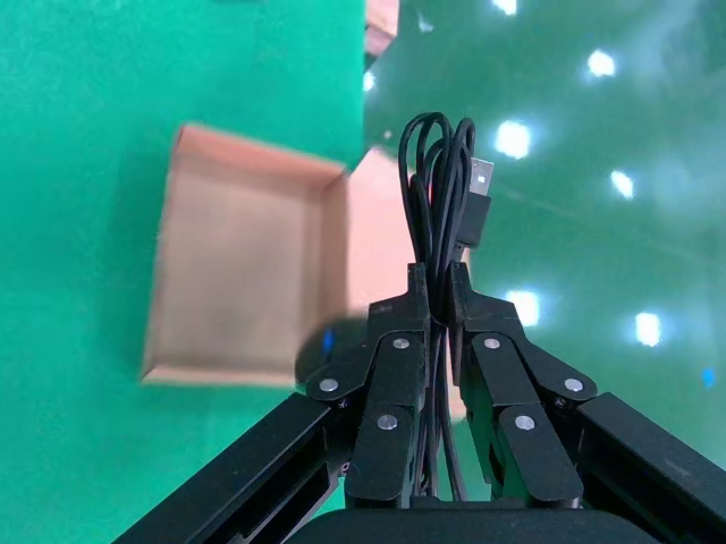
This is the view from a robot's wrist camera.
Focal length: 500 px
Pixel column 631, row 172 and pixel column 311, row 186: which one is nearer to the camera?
Should be pixel column 311, row 186.

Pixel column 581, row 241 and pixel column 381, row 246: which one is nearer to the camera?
Should be pixel column 381, row 246.

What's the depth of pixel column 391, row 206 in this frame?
53.9 cm.

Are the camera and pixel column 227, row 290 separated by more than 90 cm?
No.

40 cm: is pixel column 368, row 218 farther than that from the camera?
Yes.

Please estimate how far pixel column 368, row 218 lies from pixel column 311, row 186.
I'd say 8.2 cm.

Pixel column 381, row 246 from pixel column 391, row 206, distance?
~4.7 cm

